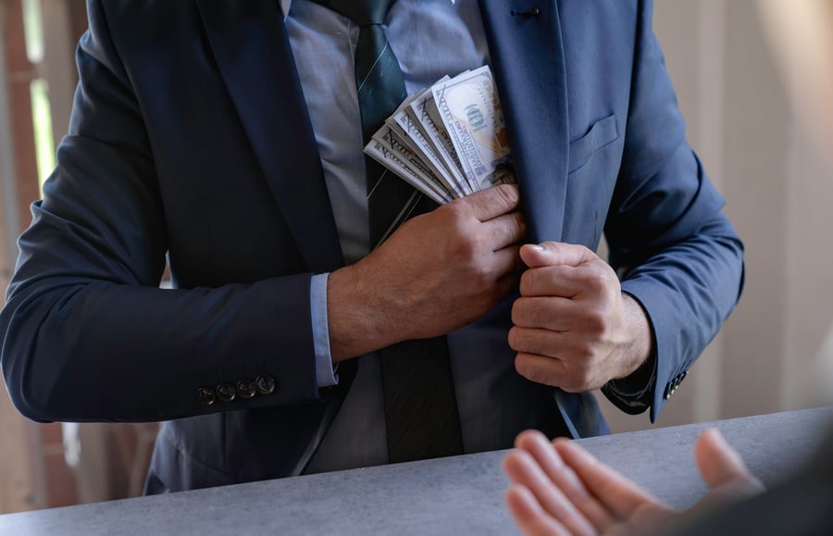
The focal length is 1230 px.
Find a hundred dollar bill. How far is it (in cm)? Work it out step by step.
Pixel: (476, 127)
Endpoints: (459, 75), (493, 185)
Span in the image = √((493 - 459)² + (185 - 75)²) = 115 px
Physical span ≈ 8.4 cm
Depth = focal length × physical span / span in the image = 1230 × 8.4 / 115 = 89.8 cm
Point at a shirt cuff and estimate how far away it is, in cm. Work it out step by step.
Pixel: (321, 331)
Endpoints: (317, 275), (326, 386)
Span in the image = √((326 - 317)² + (386 - 275)²) = 111 px
Physical span ≈ 7.8 cm
Depth = focal length × physical span / span in the image = 1230 × 7.8 / 111 = 86.4 cm
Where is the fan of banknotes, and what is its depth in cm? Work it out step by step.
Pixel: (448, 138)
Endpoints: (379, 162), (502, 118)
Span in the image = √((502 - 379)² + (162 - 118)²) = 131 px
Physical span ≈ 9.3 cm
Depth = focal length × physical span / span in the image = 1230 × 9.3 / 131 = 87.3 cm
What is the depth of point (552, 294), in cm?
85.0
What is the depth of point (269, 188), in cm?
88.6
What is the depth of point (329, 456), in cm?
90.7
